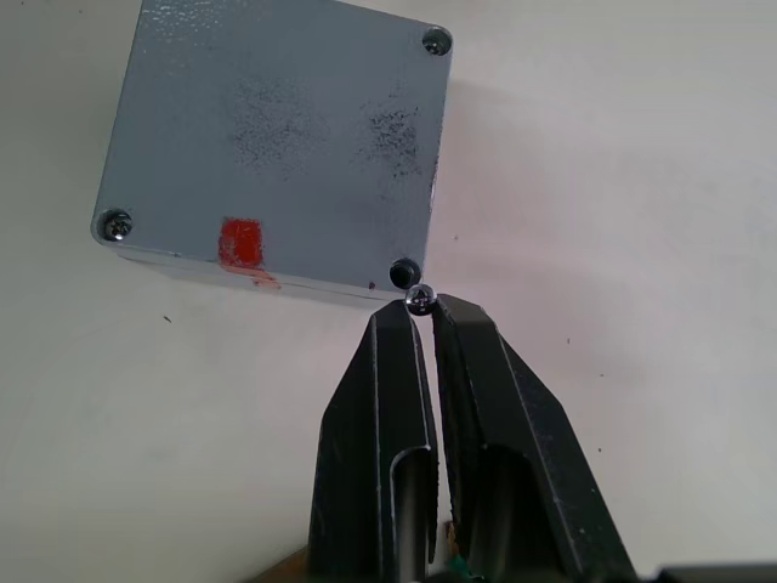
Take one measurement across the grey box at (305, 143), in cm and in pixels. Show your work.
True span ≈ 7.8 cm
Edges: (115, 119), (435, 161)
Apparent span = √((435 − 115)² + (161 − 119)²) = 323 px
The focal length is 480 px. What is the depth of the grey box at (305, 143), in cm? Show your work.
Depth = focal length × true span / apparent span = 480 × 7.8 / 323 = 11.6 cm
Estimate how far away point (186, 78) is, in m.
0.115
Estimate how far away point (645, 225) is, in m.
0.188
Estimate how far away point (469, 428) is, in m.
0.065
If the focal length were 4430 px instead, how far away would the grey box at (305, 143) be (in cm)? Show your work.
Depth = focal length × true span / apparent span = 4430 × 7.8 / 323 = 107.0 cm
